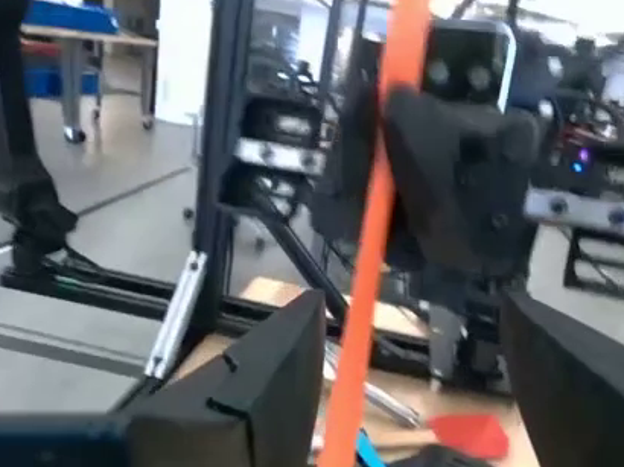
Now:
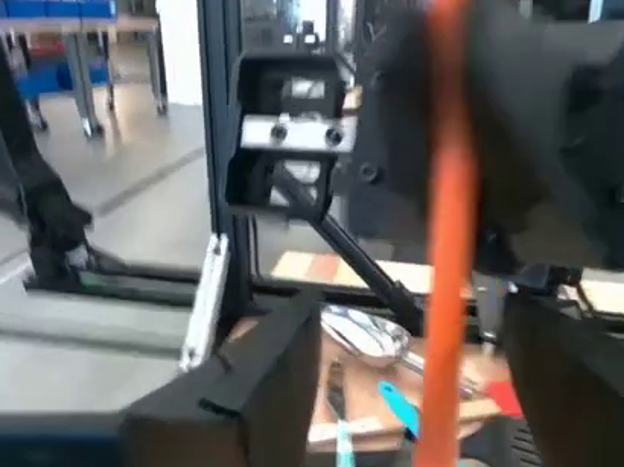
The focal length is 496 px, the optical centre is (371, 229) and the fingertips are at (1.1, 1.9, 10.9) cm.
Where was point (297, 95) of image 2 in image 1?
[284, 128]
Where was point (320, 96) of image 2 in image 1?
[302, 131]
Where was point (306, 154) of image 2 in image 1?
[286, 173]
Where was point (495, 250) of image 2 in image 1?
[412, 252]
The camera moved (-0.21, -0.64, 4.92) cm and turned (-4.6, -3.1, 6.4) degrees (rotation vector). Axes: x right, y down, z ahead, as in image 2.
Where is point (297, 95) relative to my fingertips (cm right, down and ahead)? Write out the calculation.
Match in image 1: (284, 128)
Lens distortion: small
Without the rotation = (284, 128) rotated by (4.6, 3.1, -6.4) degrees = (297, 96)
Shift in y = 96 − 95 = 1 px, too small to triangulate
Depth ≈ 16.3 cm
Right of the camera = (x − centre x) × depth ÷ focal length = (297 − 371) × 16.3 ÷ 496 = -2.4 cm
Down from the camera = (y − centre y) × depth ÷ focal length = (95 − 229) × 16.3 ÷ 496 = -4.4 cm
From the fingertips = (right, down, depth) − fingertips = (-2.4, -4.4, 16.3) − (1.1, 1.9, 10.9) = (-3.5, -6.3, 5.4) cm
Between the fingers? no
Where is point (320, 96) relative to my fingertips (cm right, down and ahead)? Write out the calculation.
Match in image 1: (302, 131)
Lens distortion: small
Without the rotation = (302, 131) rotated by (4.6, 3.1, -6.4) degrees = (315, 97)
Shift in x = 315 − 320 = -5 px, too small to triangulate
Depth ≈ 16.4 cm
Right of the camera = (x − centre x) × depth ÷ focal length = (320 − 371) × 16.4 ÷ 496 = -1.7 cm
Down from the camera = (y − centre y) × depth ÷ focal length = (96 − 229) × 16.4 ÷ 496 = -4.4 cm
From the fingertips = (right, down, depth) − fingertips = (-1.7, -4.4, 16.4) − (1.1, 1.9, 10.9) = (-2.8, -6.3, 5.5) cm
Between the fingers? no
